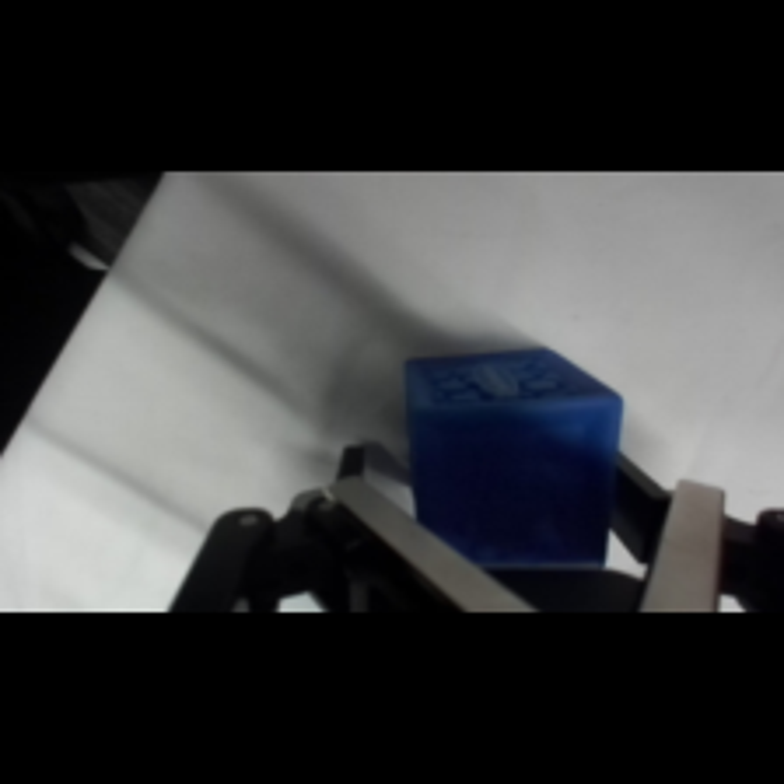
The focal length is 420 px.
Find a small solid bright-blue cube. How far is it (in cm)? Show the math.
Pixel: (516, 456)
Edge pixels: (414, 458), (614, 458)
Apparent span = 614 - 414 = 200 px
Actual span ≈ 5.4 cm
Depth = focal length * actual span / apparent span = 420 * 5.4 / 200 = 11.3 cm
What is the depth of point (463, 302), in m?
0.149
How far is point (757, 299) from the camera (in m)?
0.149
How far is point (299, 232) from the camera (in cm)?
14.2
